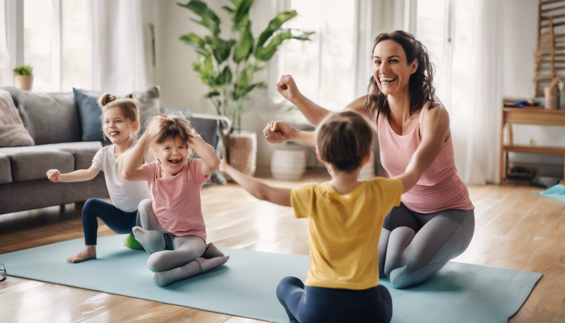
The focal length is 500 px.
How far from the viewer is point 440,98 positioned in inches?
178

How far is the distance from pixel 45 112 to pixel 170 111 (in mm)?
905

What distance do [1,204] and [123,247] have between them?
2.50 ft

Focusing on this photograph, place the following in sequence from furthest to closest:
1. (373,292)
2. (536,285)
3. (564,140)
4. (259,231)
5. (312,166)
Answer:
(312,166) > (564,140) > (259,231) > (536,285) > (373,292)

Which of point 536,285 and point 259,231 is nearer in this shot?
point 536,285

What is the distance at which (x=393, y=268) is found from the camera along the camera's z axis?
5.89ft

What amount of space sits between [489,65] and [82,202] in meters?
3.50

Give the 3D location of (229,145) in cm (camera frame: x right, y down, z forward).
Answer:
(-47, -14, 445)

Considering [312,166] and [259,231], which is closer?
[259,231]

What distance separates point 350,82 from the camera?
5.09m

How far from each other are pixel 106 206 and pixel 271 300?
89cm

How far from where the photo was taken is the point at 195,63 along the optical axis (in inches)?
185

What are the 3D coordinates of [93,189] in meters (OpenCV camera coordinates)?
(-1.12, 0.17, 2.96)

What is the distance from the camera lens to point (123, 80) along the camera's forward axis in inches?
180

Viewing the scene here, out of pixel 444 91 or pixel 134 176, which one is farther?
pixel 444 91

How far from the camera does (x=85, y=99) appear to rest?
3.52 meters

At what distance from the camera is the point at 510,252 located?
2.29m

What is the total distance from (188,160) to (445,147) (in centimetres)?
97

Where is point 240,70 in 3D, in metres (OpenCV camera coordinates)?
(-0.44, -0.95, 5.22)

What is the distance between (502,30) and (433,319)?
3622 millimetres

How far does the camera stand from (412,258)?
1.75 meters

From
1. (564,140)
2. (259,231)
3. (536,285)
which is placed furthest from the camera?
(564,140)

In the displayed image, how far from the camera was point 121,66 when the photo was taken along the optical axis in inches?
179
